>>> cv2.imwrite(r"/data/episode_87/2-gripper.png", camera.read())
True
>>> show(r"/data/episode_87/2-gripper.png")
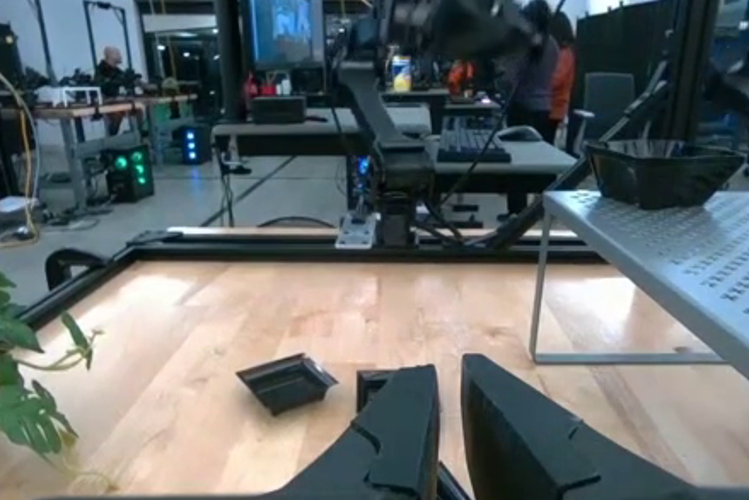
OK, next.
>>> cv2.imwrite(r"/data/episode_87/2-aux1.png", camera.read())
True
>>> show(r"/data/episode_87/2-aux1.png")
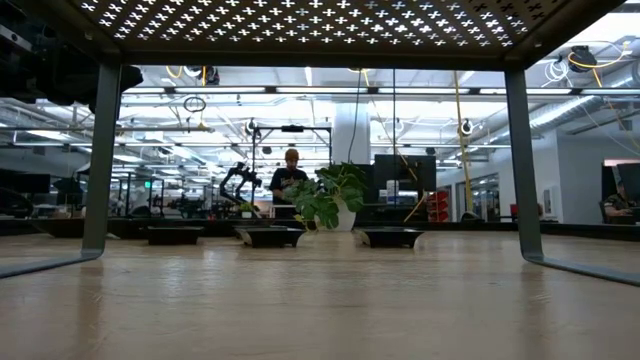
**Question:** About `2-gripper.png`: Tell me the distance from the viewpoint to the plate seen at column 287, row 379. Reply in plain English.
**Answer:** The range from the camera to the plate seen at column 287, row 379 is 0.45 m.

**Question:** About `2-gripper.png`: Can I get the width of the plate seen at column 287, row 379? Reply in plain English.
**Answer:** In reality, the plate seen at column 287, row 379 is 0.06 m wide.

